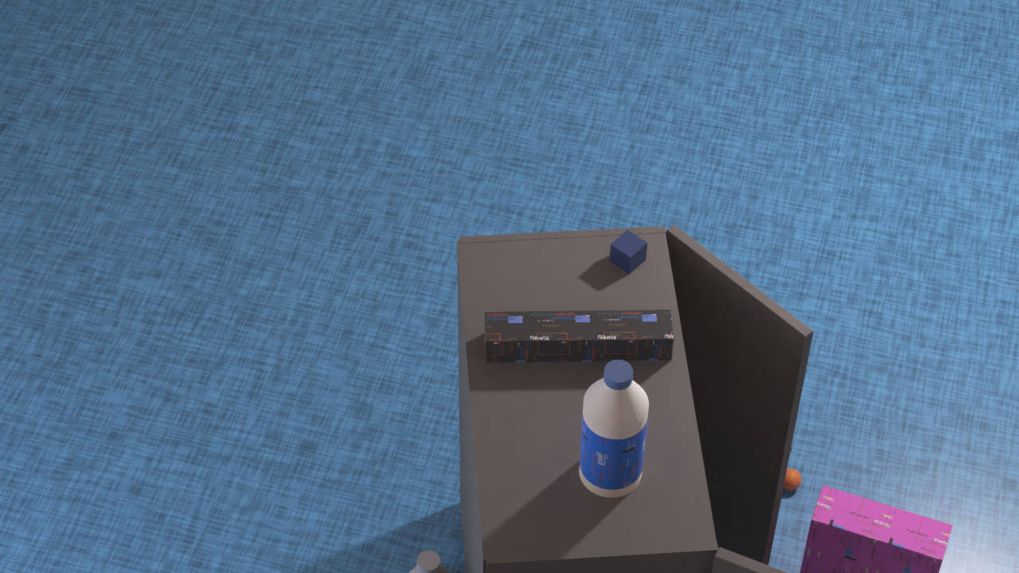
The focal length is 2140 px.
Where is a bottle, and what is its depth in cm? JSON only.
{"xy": [613, 432], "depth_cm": 224.0}
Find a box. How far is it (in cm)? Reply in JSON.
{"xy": [579, 336], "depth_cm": 242.5}
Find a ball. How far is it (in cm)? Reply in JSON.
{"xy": [792, 480], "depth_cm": 299.9}
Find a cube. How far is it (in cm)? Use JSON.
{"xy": [628, 251], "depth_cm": 251.8}
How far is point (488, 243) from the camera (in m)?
2.56
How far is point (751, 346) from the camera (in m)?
2.58
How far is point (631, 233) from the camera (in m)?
2.54
